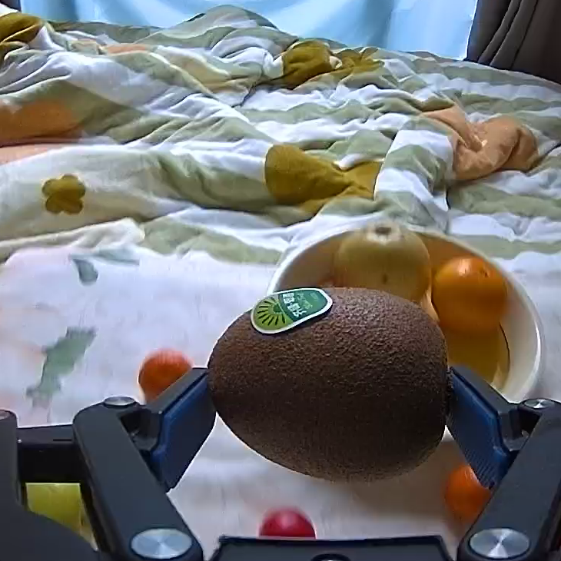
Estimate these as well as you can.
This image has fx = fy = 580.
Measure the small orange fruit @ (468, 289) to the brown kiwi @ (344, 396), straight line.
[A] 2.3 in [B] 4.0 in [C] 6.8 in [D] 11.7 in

D

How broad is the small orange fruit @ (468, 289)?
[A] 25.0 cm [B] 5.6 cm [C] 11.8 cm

B

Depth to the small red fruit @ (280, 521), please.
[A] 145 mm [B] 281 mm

B

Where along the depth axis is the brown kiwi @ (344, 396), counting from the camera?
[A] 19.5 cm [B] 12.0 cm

B

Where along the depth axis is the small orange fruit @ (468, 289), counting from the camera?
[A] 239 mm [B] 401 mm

B

